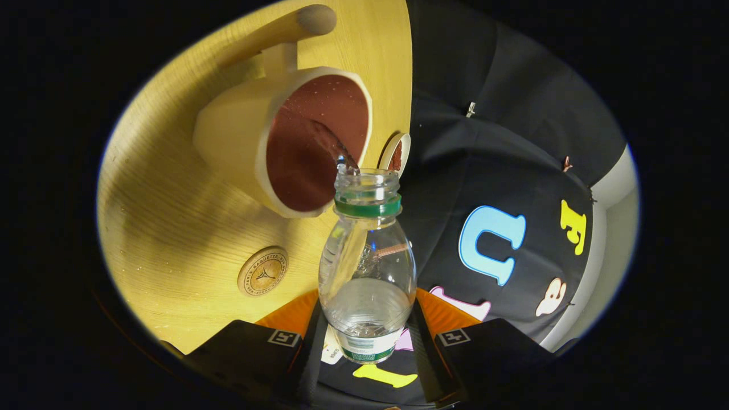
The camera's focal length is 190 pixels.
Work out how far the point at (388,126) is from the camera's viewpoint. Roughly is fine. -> It's roughly 17 inches from the lens.
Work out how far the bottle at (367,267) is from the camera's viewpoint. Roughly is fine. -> It's roughly 4 inches from the lens.
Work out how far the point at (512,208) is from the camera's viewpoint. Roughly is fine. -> It's roughly 23 inches from the lens.
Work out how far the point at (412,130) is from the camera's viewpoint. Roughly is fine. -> It's roughly 31 inches from the lens.
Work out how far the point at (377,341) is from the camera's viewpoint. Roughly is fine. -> It's roughly 4 inches from the lens.
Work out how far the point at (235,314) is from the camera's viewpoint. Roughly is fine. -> It's roughly 7 inches from the lens.
